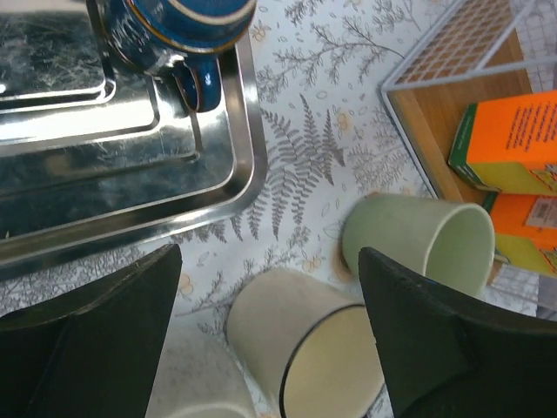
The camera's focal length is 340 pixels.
Measured directly from the gripper's fingertips, is the steel tray located at (131, 165) at most 0.2 m away?
A. Yes
B. No
A

To open up space between the gripper and the dark blue mug located at (175, 36), which way should the gripper move sideways?
A. left
B. right
B

Does a 0.1 m forward stroke of the gripper carry the fingertips past the dark blue mug located at (175, 36)?
A. Yes
B. No
A

Which vertical direction in the frame gets the steel tray located at (131, 165) over to the dark blue mug located at (175, 36)?
A. down
B. up
B

